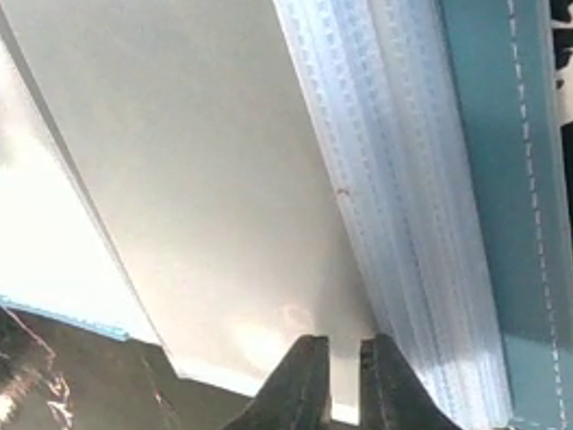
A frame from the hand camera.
farther of point column 532, row 391 and point column 157, row 20	point column 532, row 391
camera depth of point column 307, row 266 (meters)	0.141
distance from camera to point column 530, row 257 (meters)	0.135
point column 153, row 300 distance from lens (meters)	0.175
depth of point column 409, row 326 (meters)	0.141
distance between point column 530, row 257 and point column 532, row 391 (meters)	0.032
point column 409, row 326 distance from point column 157, row 20 (meters)	0.057
